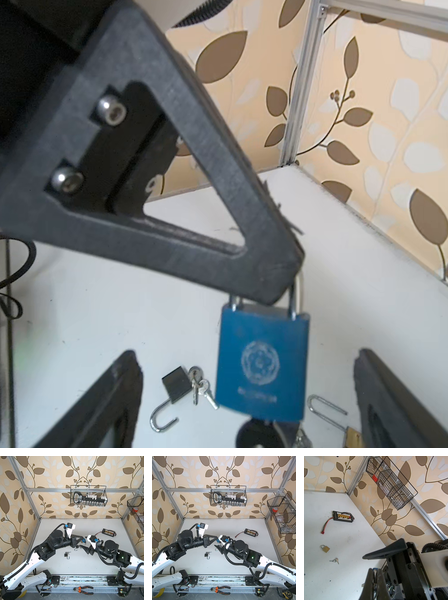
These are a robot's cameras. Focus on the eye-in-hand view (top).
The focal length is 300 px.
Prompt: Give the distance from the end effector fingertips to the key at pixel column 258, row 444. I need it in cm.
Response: 1.9 centimetres

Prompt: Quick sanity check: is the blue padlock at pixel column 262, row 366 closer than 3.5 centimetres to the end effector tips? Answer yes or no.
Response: Yes

